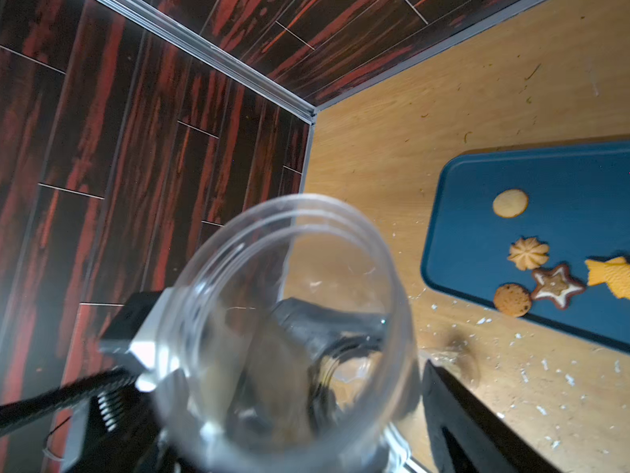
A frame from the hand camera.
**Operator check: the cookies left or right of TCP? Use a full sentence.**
To bring the tool in line with the cookies, nudge it right.

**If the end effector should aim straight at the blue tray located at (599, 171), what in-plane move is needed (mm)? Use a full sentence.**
To aim the arm at the blue tray, jog it 361mm to the right and 2mm up.

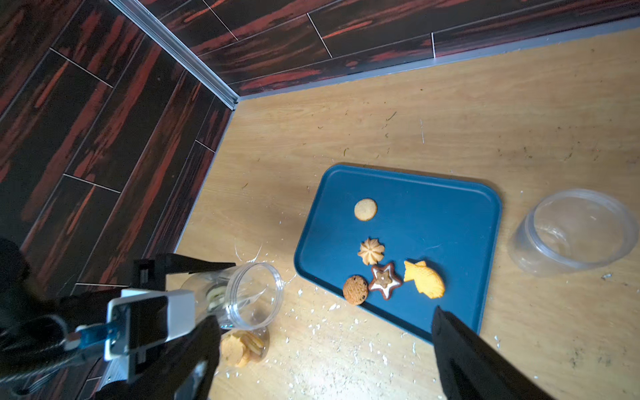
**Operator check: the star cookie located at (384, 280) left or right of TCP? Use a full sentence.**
To bring the tool in line with the star cookie located at (384, 280), nudge it right.

